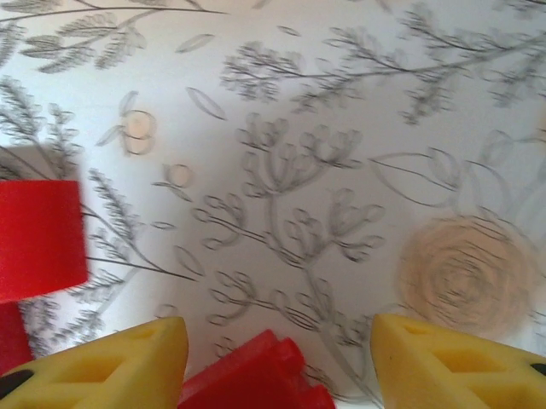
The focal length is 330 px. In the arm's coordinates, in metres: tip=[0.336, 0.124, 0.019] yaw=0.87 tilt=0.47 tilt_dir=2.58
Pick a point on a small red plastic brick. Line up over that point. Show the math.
Small red plastic brick: pixel (43, 244)
Going straight down, the gripper lands at: (280, 324)
Offset right in the image ~ -0.065 m
Offset up in the image ~ 0.025 m
Image right, in the arm's axes = (cos(yaw), sin(yaw)) = (cos(0.87), sin(0.87)) = (0.645, 0.764)
Image up, in the arm's axes = (-sin(yaw), cos(yaw)) = (-0.764, 0.645)
Move = offset right * image right + offset up * image up = -0.065 * (0.645, 0.764) + 0.025 * (-0.764, 0.645) = (-0.061, -0.034) m
Target = tip + move = (0.336, 0.124) + (-0.061, -0.034) = (0.275, 0.090) m
Length of the move = sqrt((-0.061)**2 + (-0.034)**2) = 0.070 m
Lined up before moving (within 0.02 m)? 0.070 >= 0.02, so no
